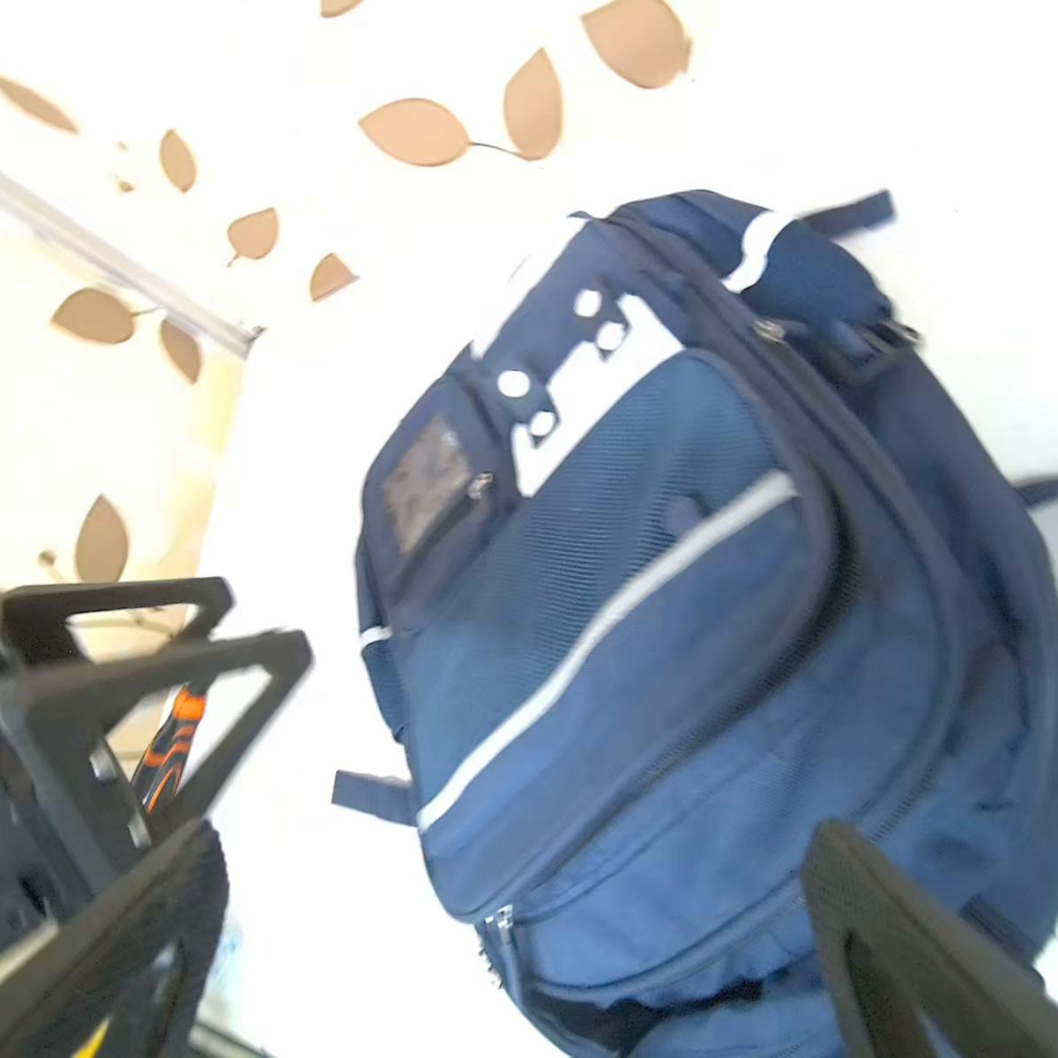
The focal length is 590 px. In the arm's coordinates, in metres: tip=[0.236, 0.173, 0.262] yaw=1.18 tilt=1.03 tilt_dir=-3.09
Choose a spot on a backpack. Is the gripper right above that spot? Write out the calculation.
Backpack: pixel (710, 607)
Going straight down, the gripper lands at: (752, 836)
Offset right in the picture: about 0.003 m
Offset up in the picture: about 0.068 m
Picture right, in the arm's axes = (cos(yaw), sin(yaw)) = (cos(1.18), sin(1.18)) = (0.381, 0.925)
Picture up, in the arm's axes = (-sin(yaw), cos(yaw)) = (-0.925, 0.381)
Move = offset right * picture right + offset up * picture up = 0.003 * (0.381, 0.925) + 0.068 * (-0.925, 0.381) = (-0.062, 0.029) m
Target = tip + move = (0.236, 0.173) + (-0.062, 0.029) = (0.174, 0.202) m
Length of the move = sqrt((-0.062)^2 + 0.029^2) = 0.068 m
Lined up (within 0.02 m)? 0.068 >= 0.02, so no
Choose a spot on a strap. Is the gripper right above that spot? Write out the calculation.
Strap: pixel (375, 795)
Going straight down, the gripper lands at: (752, 836)
Offset right in the picture: about -0.301 m
Offset up in the picture: about 0.014 m
Picture right, in the arm's axes = (cos(yaw), sin(yaw)) = (cos(1.18), sin(1.18)) = (0.381, 0.925)
Picture up, in the arm's axes = (-sin(yaw), cos(yaw)) = (-0.925, 0.381)
Move = offset right * picture right + offset up * picture up = -0.301 * (0.381, 0.925) + 0.014 * (-0.925, 0.381) = (-0.128, -0.273) m
Target = tip + move = (0.236, 0.173) + (-0.128, -0.273) = (0.108, -0.100) m
Length of the move = sqrt((-0.128)^2 + (-0.273)^2) = 0.302 m
Lined up (within 0.02 m)? 0.302 >= 0.02, so no
